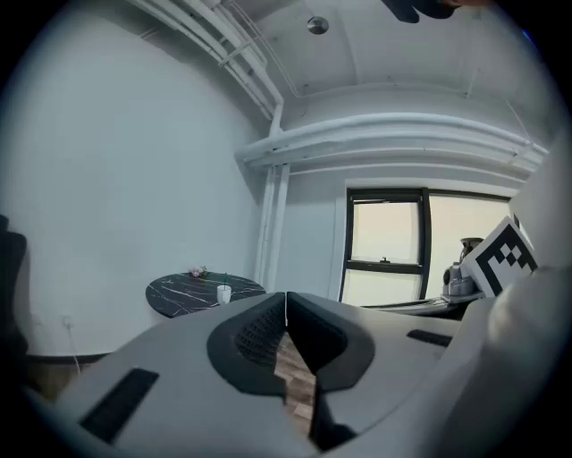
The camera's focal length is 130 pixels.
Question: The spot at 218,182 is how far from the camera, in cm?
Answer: around 134.8 centimeters

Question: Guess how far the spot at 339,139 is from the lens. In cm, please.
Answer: around 113.9 centimeters

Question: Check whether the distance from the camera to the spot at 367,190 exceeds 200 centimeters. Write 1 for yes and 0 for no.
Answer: 0

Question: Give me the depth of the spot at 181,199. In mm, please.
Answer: around 1014 millimeters

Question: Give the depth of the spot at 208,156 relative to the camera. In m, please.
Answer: around 1.200 meters

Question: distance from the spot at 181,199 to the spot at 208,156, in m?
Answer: around 0.538 meters

